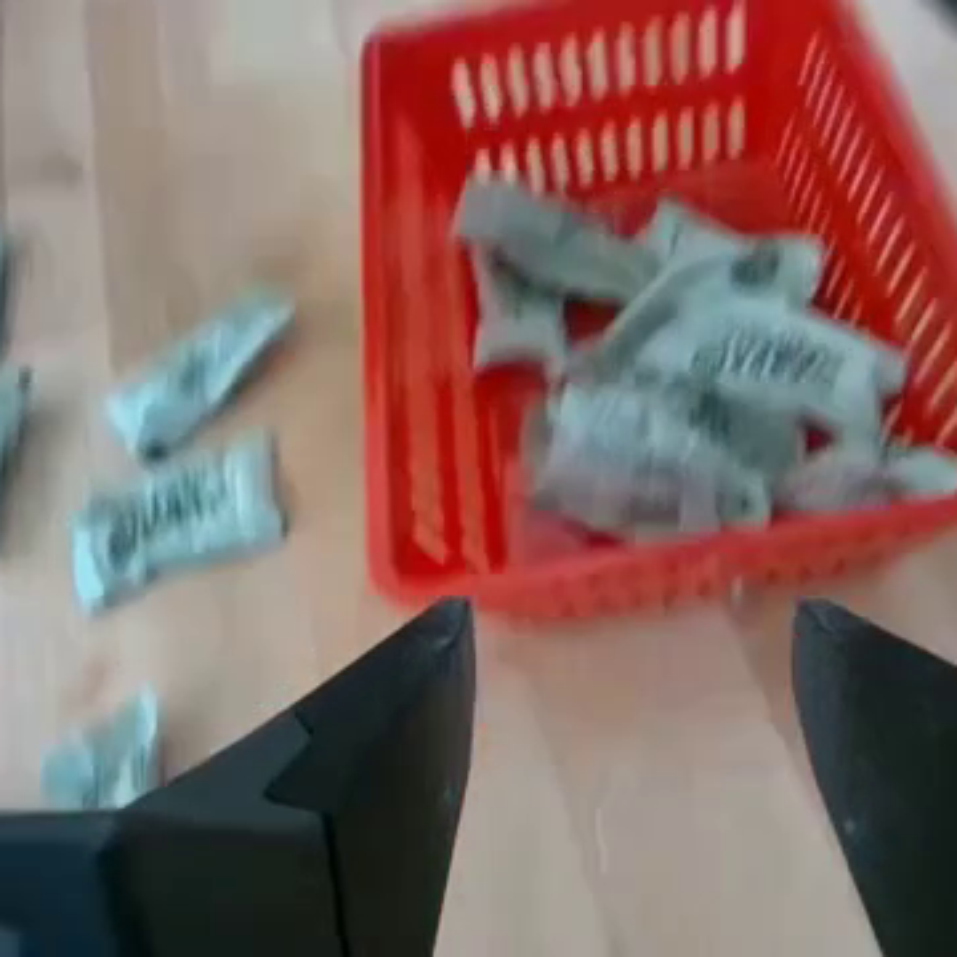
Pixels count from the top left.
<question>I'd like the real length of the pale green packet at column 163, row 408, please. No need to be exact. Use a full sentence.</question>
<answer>At full length, the pale green packet at column 163, row 408 measures close to 6 centimetres.</answer>
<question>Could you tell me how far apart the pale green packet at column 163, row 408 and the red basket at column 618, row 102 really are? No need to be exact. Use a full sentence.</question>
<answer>Measured point to point, the pale green packet at column 163, row 408 and the red basket at column 618, row 102 are 14 centimetres apart.</answer>
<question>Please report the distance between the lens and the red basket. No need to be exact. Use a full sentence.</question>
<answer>Measured from the camera, the red basket is 22 centimetres away.</answer>
